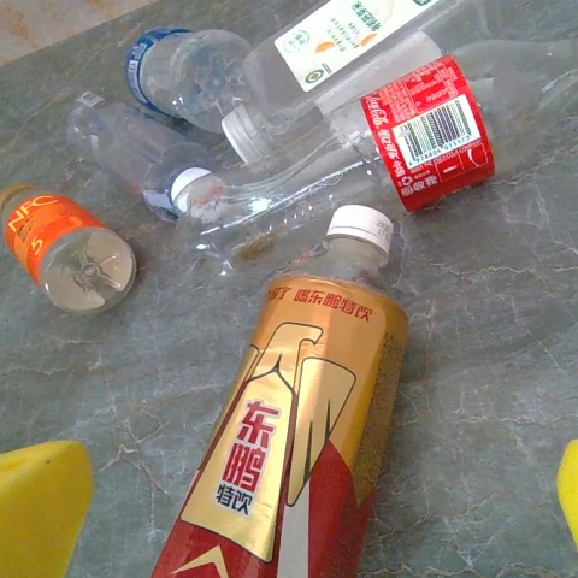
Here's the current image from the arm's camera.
From the camera's point of view, is the white label located at (444, 129) or the gold-labelled bottle located at (72, 255) farther away?
gold-labelled bottle

Hey, how wide's the white label located at (444, 129) (cm)?
2

What is the distance between the camera and the blue-capped bottle located at (182, 72) (cm)?
29

What is the depth value of the gold-and-red bottle located at (282, 494) (cm)?
16

